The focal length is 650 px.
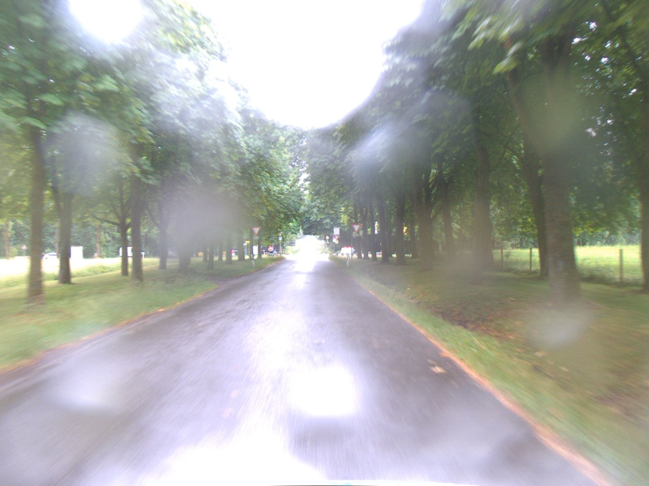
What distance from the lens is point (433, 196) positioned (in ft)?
196

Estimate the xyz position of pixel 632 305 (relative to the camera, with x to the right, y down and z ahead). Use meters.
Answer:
(7.64, 1.48, 16.31)

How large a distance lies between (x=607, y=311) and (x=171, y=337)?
9486mm

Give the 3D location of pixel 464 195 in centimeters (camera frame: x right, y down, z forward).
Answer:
(954, -313, 4466)

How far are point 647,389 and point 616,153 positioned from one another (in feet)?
67.0

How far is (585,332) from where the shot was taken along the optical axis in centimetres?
1186

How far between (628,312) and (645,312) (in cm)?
33

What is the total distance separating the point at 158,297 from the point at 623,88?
16666 millimetres

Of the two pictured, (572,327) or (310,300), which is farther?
(310,300)

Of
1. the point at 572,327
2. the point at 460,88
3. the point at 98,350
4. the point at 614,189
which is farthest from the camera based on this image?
the point at 614,189

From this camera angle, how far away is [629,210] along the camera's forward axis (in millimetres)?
28310

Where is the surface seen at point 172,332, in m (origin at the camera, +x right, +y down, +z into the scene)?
(-2.73, 1.53, 11.76)

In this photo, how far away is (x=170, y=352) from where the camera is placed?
370 inches

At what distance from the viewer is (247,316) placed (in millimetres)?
13903

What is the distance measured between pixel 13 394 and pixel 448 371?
198 inches

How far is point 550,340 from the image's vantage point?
12.0m

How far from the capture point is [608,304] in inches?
625

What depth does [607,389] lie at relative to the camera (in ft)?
29.1

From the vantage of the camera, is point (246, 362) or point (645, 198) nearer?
point (246, 362)

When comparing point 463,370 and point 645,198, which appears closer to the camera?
point 463,370

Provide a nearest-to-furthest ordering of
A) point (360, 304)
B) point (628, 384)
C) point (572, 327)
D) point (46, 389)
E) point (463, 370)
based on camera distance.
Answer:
point (46, 389)
point (463, 370)
point (628, 384)
point (572, 327)
point (360, 304)

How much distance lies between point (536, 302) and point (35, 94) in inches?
551

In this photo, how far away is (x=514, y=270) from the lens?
36520mm
